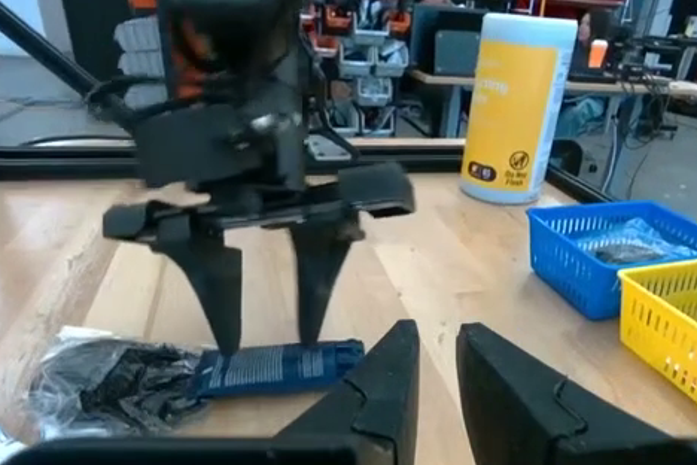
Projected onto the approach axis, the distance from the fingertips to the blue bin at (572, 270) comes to 0.273 m.
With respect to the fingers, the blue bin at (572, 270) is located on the right.
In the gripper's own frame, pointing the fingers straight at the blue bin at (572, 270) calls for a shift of 0.137 m to the right and 0.094 m down.
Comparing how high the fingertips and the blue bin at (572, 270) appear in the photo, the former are lower.
